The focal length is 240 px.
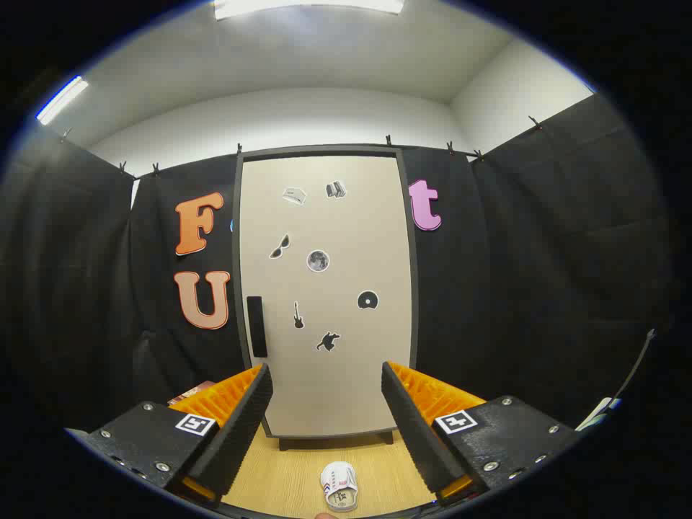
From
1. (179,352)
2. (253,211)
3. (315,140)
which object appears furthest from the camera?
(315,140)

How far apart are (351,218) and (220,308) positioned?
0.726 meters

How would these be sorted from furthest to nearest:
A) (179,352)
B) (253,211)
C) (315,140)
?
(315,140) → (179,352) → (253,211)

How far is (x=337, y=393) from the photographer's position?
41.0 centimetres

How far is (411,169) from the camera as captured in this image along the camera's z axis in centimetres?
100.1

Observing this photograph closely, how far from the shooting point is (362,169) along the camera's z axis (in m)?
0.431

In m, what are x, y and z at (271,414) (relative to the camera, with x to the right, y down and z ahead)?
(-0.161, 0.396, 0.399)

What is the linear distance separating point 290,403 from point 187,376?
784 mm

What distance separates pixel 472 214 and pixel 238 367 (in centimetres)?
130.8

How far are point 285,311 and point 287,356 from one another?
104 mm

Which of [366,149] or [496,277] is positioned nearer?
[366,149]

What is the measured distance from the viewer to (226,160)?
90.8 cm

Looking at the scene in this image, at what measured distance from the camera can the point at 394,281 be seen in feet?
1.389

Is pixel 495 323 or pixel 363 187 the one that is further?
pixel 495 323

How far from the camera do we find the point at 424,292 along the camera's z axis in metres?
0.971

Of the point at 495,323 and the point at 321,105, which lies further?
the point at 321,105

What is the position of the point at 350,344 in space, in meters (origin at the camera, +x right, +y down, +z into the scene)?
(0.010, 0.181, 0.412)

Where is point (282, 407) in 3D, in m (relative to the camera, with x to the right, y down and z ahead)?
(-0.132, 0.366, 0.400)

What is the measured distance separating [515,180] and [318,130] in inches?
41.44

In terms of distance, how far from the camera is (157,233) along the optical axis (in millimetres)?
836

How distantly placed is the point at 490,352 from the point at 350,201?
1047mm

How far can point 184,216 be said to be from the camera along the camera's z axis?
856 millimetres

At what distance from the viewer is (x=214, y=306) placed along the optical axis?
0.834m
